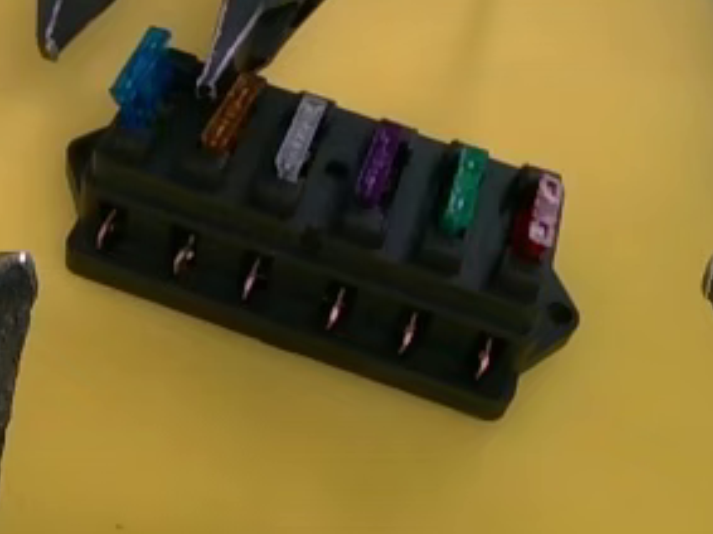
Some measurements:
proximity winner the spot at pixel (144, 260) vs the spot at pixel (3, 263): The spot at pixel (3, 263).
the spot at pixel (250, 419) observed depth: 18.8 centimetres.
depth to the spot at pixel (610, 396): 20.5 centimetres.
